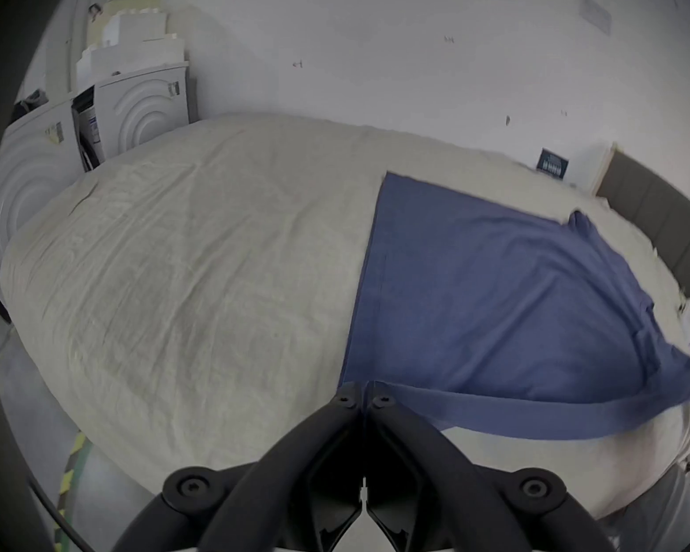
Is the spot at pixel 192,109 more than 590 millimetres from where the picture was taken? (Y/N)
Y

Tell me the distance from the camera to the spot at pixel 349,119. Use millimeters.
About 1004 millimetres.

For this image, determine the depth of the spot at pixel 445,185. Use millimeters.
I'd say 471 millimetres.

camera to the spot at pixel 533,372 distance pls
Use millimeters.
I'd say 191 millimetres.

camera to the spot at pixel 351,62 distance pls
Use millimeters.
Its depth is about 822 millimetres.

Find the distance between the spot at pixel 435,170 and the camera. Use millimeters.
About 539 millimetres.

